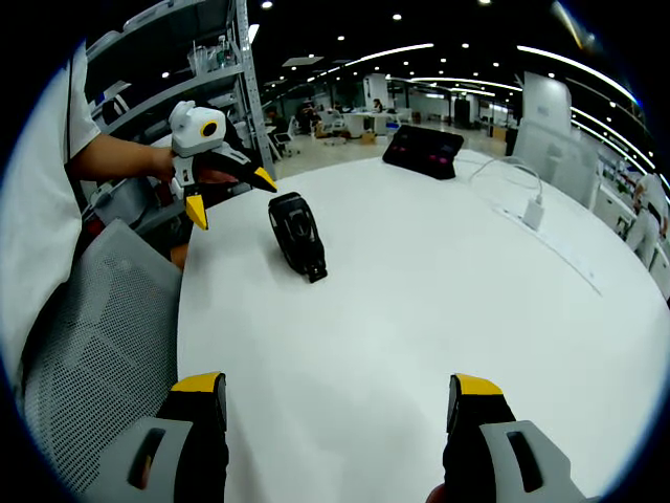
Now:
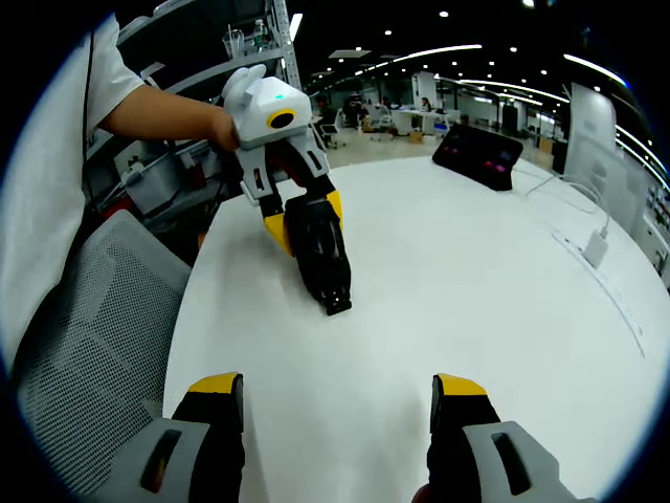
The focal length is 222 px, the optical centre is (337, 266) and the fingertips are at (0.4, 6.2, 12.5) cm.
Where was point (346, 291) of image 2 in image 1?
[322, 262]
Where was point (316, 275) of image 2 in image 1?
[299, 252]
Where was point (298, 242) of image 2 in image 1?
[283, 230]
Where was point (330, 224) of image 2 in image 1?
[306, 214]
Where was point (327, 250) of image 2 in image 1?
[306, 233]
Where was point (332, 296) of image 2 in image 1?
[311, 268]
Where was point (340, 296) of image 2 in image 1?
[318, 267]
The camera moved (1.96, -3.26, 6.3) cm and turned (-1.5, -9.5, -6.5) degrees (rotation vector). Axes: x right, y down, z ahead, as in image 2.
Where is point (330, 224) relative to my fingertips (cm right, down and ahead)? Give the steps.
In image 1: (306, 214)
Lens distortion: small
With the camera's turn undone = (306, 214) rotated by (1.5, 9.5, 6.5) degrees = (349, 207)
Parallax in x = 349 − 330 = 19 px
Pixels from centre = 349 − 337 = 12 px
Depth = (focal length × move right − pixels from centre × move ahead) ÷ parallax = (222 × 1.96 − 12 × 6.3) ÷ 19 = (435.12 − 75.6) ÷ 19 = 359.52 ÷ 19 = 18.9 cm
Right of the camera = (x − centre x) × depth ÷ focal length = (330 − 337) × 18.9 ÷ 222 = -0.6 cm
Down from the camera = (y − centre y) × depth ÷ focal length = (224 − 266) × 18.9 ÷ 222 = -3.6 cm
Offset = (right, down, depth) − fingertips = (-0.6, -3.6, 18.9) − (0.4, 6.2, 12.5) = (-1.0, -9.8, 6.4) cm
Between the fingers? no
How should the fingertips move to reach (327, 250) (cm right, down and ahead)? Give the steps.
In image 1: (306, 233)
Lens distortion: small
With the camera's turn undone = (306, 233) rotated by (1.5, 9.5, 6.5) degrees = (347, 226)
Parallax in y = 226 − 250 = -24 px
Pixels from centre = 226 − 266 = -40 px
Depth = (focal length × move down − pixels from centre × move ahead) ÷ parallax = (222 × (-3.26) − (-40) × 6.3) ÷ (-24) = (-723.72 − (-252)) ÷ (-24) = -471.72 ÷ (-24) = 19.7 cm
Right of the camera = (x − centre x) × depth ÷ focal length = (327 − 337) × 19.7 ÷ 222 = -0.9 cm
Down from the camera = (y − centre y) × depth ÷ focal length = (250 − 266) × 19.7 ÷ 222 = -1.4 cm
Offset = (right, down, depth) − fingertips = (-0.9, -1.4, 19.7) − (0.4, 6.2, 12.5) = (-1.3, -7.6, 7.2) cm
Between the fingers? no
